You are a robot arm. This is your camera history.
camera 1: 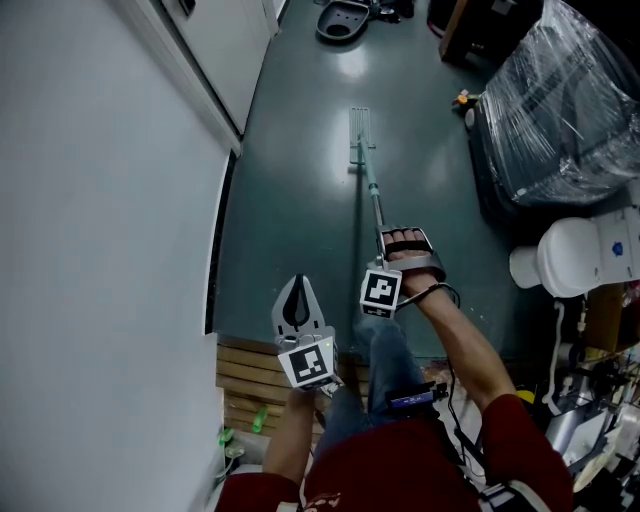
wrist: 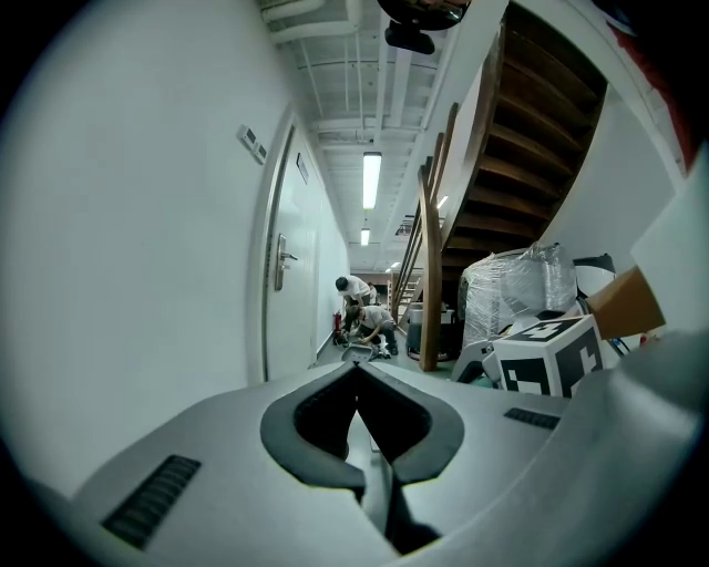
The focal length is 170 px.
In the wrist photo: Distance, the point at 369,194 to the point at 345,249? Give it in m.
1.75m
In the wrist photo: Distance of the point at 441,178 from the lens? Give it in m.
1.76m
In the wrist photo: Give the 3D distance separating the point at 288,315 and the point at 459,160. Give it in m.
2.72m
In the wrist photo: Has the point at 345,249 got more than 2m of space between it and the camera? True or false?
true
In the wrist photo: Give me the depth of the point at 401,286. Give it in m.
3.40m
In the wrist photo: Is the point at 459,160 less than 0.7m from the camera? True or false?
false
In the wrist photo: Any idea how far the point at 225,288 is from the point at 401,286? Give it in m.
3.15m
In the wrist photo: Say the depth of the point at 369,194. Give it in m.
2.70m
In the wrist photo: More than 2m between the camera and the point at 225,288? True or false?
false
